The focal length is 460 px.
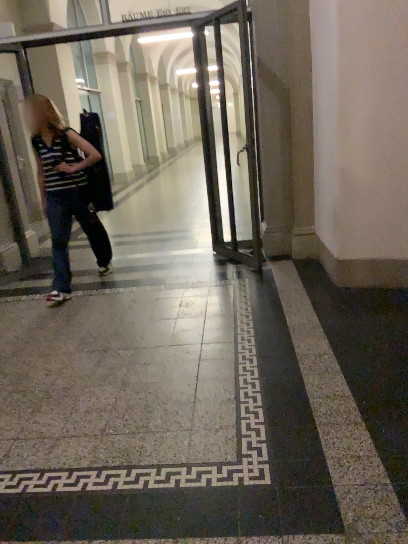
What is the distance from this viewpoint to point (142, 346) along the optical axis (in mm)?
2805

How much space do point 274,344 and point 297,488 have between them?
43.1 inches

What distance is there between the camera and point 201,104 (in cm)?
441

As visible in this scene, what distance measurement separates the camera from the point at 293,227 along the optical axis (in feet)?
13.7

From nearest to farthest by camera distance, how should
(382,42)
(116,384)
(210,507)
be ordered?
(210,507) → (116,384) → (382,42)

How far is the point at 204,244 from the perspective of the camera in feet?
15.7

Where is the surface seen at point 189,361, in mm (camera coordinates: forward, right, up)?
(2568, -79, -537)

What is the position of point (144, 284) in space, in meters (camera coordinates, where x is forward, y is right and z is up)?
(3.86, -0.50, -0.16)

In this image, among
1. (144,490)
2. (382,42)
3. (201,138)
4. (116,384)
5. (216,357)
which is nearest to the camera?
(144,490)

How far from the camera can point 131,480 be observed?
1.74m

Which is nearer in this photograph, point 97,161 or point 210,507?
point 210,507

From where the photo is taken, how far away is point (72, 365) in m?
2.67

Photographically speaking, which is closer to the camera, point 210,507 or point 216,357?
point 210,507

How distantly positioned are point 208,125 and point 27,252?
7.21 ft

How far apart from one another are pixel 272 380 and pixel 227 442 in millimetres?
502

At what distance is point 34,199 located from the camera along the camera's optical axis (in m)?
4.38

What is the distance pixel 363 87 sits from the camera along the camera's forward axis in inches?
116

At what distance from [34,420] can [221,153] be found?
10.3ft

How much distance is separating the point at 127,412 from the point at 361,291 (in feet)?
6.31

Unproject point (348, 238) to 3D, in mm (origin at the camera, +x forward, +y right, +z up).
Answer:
(3297, 1053, 203)

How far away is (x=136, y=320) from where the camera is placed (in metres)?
3.17

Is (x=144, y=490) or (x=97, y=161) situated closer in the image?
(x=144, y=490)

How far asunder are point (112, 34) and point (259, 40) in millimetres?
1347
